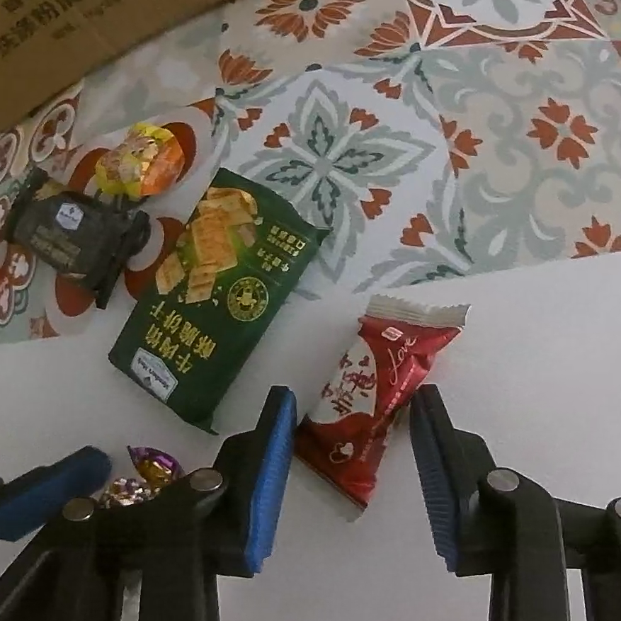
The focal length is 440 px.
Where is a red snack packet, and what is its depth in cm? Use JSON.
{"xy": [379, 373], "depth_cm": 11.4}
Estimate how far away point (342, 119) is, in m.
0.160
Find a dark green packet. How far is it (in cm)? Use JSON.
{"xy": [246, 248], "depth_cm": 13.7}
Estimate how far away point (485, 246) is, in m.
0.138
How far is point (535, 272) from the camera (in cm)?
13.3
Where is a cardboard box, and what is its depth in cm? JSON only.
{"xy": [33, 12], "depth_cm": 14.1}
